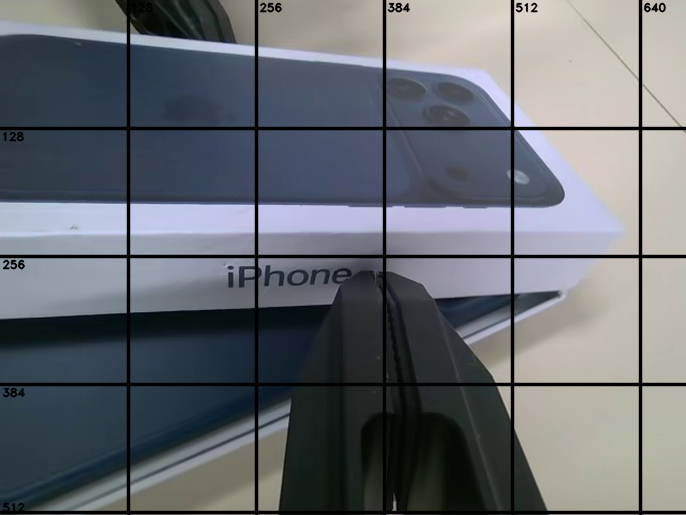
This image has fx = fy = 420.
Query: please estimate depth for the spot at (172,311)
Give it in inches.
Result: 4.1 inches.
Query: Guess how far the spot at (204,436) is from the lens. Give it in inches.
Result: 3.9 inches.
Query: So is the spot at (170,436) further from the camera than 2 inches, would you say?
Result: Yes.
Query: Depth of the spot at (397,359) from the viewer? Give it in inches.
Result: 2.6 inches.
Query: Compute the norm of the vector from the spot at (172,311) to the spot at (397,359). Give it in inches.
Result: 2.5 inches.
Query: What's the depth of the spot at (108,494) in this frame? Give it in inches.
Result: 3.6 inches.
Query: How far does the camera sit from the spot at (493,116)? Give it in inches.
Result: 5.7 inches.
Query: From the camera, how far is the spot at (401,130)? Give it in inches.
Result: 5.0 inches.
